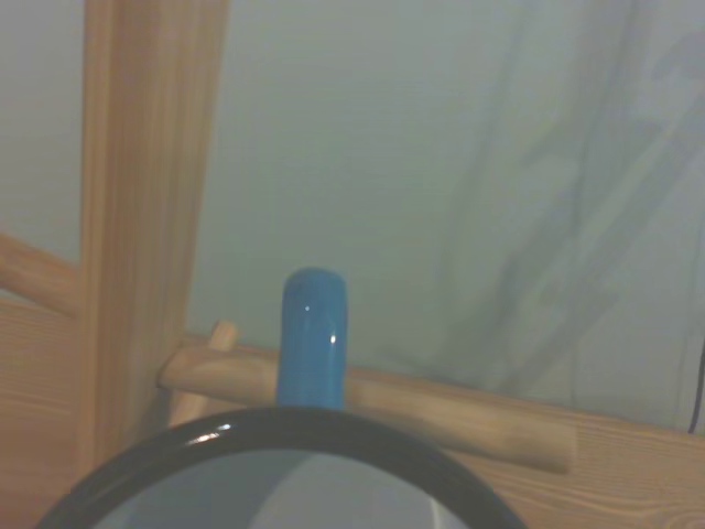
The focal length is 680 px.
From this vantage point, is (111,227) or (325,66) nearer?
(111,227)

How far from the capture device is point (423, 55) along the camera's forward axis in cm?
64.5

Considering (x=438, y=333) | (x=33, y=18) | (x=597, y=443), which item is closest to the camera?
(x=597, y=443)

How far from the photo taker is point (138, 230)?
0.110m

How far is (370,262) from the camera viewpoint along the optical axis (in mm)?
773

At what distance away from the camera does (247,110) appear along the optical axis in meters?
0.683

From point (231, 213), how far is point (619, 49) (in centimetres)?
42.1

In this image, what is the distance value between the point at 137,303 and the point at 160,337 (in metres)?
0.012

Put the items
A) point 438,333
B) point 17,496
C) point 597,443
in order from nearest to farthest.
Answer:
1. point 17,496
2. point 597,443
3. point 438,333

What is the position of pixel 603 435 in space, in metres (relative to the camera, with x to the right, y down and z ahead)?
(0.174, 0.116, 0.472)

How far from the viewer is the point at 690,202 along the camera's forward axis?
720mm

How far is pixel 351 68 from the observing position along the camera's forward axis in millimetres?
655

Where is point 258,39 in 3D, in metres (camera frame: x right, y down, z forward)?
(-0.087, -0.217, 0.644)

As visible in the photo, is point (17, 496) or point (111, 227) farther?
point (17, 496)

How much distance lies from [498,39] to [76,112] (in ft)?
1.321

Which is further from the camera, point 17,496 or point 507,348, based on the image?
point 507,348

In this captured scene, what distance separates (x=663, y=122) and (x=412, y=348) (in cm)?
37.7

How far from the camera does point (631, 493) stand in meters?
0.436

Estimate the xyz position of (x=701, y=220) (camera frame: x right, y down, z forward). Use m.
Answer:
(0.375, -0.050, 0.731)

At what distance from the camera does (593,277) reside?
2.545 ft

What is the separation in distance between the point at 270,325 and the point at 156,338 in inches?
27.89

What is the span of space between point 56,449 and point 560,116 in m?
0.536

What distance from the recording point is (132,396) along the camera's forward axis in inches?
5.21
